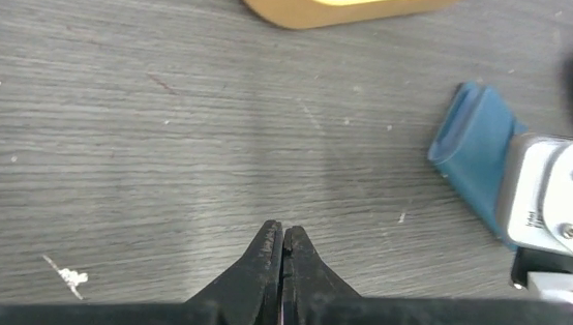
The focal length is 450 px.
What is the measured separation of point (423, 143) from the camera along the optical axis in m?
0.298

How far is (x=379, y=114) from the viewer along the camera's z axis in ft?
0.918

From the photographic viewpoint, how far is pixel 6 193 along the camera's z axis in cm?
17.4

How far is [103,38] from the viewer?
0.200 meters

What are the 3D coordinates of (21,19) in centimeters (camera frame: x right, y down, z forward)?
(-10.8, -5.8, 18.4)

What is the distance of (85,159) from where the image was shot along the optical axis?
0.625ft

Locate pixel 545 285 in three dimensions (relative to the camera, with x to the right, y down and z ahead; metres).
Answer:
(0.090, 0.042, 0.152)

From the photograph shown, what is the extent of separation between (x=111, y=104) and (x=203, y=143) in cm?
4.5

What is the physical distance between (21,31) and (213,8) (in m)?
0.088

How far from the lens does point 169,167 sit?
0.209m

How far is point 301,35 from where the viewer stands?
25.5 cm

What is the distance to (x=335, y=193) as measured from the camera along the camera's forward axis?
256mm

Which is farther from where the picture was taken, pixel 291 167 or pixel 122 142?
pixel 291 167

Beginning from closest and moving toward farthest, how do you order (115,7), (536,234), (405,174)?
(536,234) < (115,7) < (405,174)

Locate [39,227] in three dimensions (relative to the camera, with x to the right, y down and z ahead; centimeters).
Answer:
(-9.9, 2.6, 17.9)

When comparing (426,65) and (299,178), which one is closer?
(299,178)

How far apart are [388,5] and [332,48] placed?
38mm

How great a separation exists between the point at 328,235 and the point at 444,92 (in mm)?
139

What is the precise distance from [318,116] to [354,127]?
0.027 metres

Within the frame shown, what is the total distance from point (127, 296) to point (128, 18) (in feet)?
0.410

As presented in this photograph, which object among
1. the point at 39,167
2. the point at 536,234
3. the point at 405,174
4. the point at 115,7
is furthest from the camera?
the point at 405,174

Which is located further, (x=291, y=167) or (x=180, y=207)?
(x=291, y=167)

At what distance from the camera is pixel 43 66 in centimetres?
18.6
